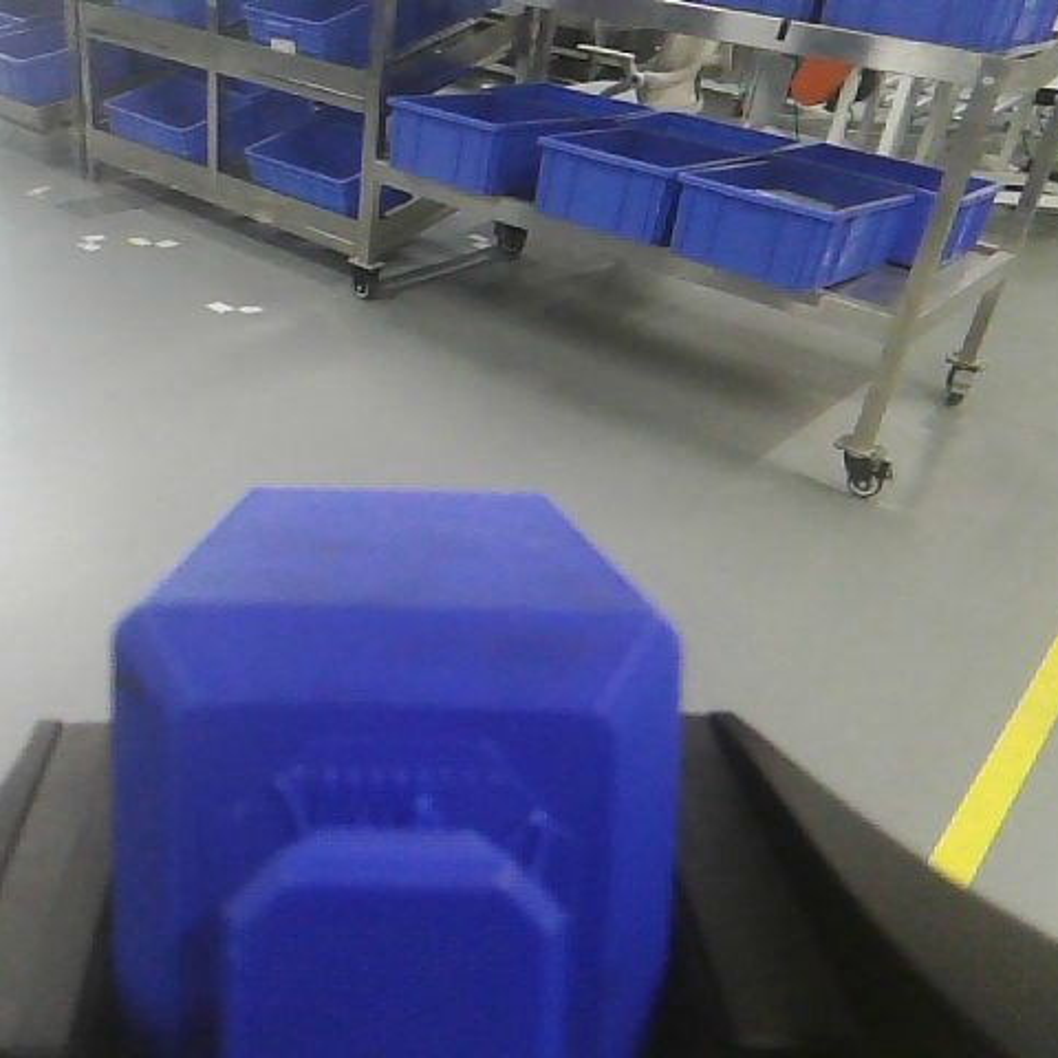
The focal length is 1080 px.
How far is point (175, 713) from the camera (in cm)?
7.3
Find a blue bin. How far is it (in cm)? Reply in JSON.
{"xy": [785, 221], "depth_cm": 212.0}
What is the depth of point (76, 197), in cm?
353.0
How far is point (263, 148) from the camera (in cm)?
318.8
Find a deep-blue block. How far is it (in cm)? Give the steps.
Location: (397, 704)
Edges: (114, 772), (676, 777)
Size in pixels = √((676 - 114)² + (777 - 772)²) = 562 px
True size ≈ 4.2 cm
Depth = focal length · true size / size in pixels = 1080 · 4.2 / 562 = 8.1 cm
